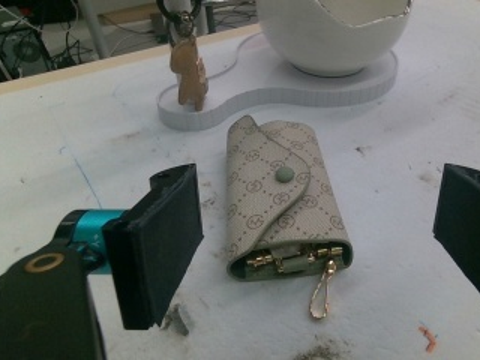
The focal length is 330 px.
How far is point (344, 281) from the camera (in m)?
0.168
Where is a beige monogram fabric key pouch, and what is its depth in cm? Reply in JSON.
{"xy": [288, 236], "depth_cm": 15.6}
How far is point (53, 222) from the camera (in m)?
0.188
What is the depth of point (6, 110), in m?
0.270
